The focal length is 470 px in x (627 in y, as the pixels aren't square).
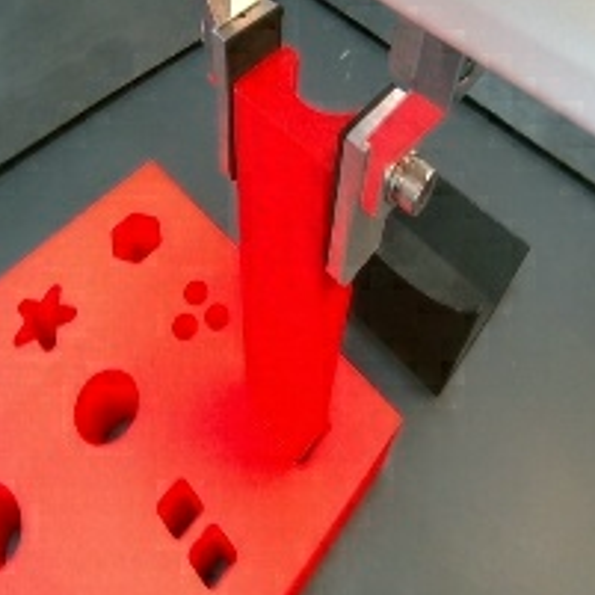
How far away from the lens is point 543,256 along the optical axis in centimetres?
38.6

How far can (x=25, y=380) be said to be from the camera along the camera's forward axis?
0.25 metres

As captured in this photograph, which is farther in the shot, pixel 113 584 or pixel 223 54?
pixel 113 584

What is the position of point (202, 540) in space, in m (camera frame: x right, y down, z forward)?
(-0.047, 0.090, 0.227)

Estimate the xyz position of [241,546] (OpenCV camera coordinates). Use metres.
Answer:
(-0.027, 0.090, 0.222)

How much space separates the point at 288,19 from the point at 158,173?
0.28 metres

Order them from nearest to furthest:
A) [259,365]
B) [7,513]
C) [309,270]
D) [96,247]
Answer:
[309,270] < [259,365] < [7,513] < [96,247]

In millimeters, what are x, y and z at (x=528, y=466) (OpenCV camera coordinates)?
(146, 80, 303)

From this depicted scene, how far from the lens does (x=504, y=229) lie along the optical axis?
0.35m

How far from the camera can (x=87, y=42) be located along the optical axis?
425 mm

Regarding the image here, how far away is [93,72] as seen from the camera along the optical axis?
0.43m

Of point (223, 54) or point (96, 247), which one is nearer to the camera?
point (223, 54)

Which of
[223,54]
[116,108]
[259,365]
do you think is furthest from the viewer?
[116,108]

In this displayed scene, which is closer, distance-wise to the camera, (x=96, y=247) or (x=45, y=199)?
(x=96, y=247)

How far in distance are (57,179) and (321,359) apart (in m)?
0.32

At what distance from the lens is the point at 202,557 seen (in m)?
0.24

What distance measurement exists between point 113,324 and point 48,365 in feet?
0.13

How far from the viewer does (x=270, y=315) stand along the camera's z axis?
17.1cm

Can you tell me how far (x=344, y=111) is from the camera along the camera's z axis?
0.46m

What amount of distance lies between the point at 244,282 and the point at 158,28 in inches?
14.87

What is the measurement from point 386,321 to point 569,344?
0.14 metres

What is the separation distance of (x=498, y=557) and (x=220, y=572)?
160mm

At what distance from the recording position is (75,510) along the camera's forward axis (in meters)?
0.22
